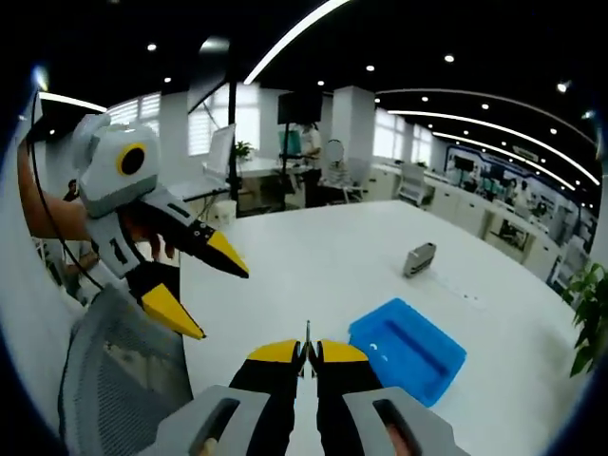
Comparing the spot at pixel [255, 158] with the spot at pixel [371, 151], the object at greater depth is the spot at pixel [371, 151].
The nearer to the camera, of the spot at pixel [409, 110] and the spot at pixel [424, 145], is the spot at pixel [409, 110].
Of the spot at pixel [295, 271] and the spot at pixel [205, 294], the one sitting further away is the spot at pixel [295, 271].
